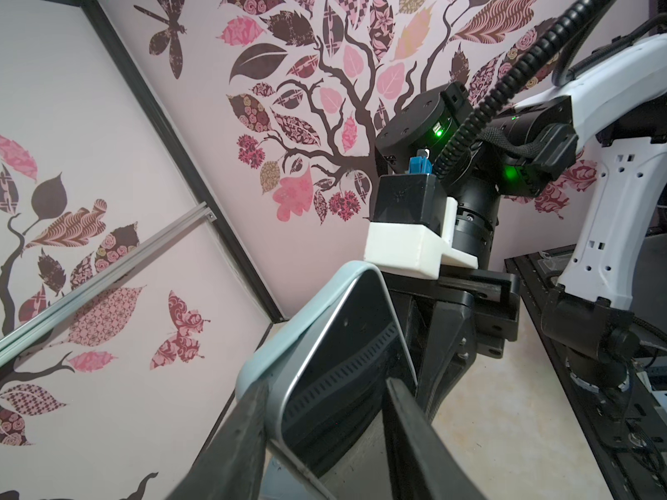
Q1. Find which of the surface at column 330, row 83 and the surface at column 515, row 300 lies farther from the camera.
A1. Of the surface at column 330, row 83 and the surface at column 515, row 300, the more remote from the camera is the surface at column 330, row 83.

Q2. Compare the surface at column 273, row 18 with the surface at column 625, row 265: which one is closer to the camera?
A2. Of the surface at column 625, row 265 and the surface at column 273, row 18, the one nearer the lens is the surface at column 625, row 265.

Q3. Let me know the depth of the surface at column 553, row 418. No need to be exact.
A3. Looking through the camera, the surface at column 553, row 418 is about 42 centimetres away.

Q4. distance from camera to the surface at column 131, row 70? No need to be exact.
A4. The camera is separated from the surface at column 131, row 70 by 69 centimetres.

